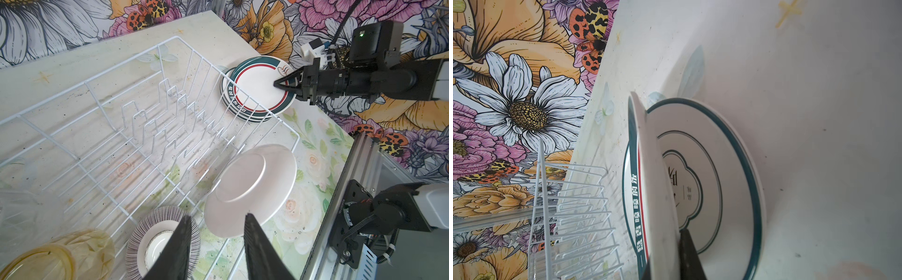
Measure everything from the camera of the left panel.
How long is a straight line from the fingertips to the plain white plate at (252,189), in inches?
5.5 in
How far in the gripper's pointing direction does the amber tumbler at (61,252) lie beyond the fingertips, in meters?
0.032 m
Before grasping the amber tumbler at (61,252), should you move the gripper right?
No
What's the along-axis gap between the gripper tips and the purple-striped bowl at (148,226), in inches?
3.4 in
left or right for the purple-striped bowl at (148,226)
Left
